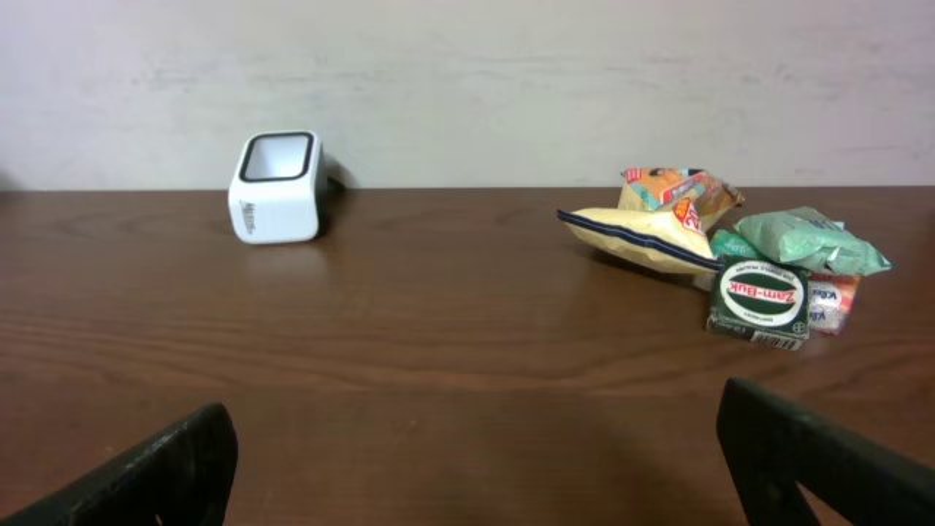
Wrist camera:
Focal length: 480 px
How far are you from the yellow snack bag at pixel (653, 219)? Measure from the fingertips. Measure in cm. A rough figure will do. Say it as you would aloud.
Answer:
Thirty-three centimetres.
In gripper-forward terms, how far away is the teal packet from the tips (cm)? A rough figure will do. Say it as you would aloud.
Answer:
Twenty-four centimetres.
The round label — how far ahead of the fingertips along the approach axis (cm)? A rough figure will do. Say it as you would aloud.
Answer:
Twenty-three centimetres.
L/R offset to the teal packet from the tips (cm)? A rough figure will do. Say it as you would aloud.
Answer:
Right: twenty-four centimetres.
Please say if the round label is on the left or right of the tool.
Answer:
Right.
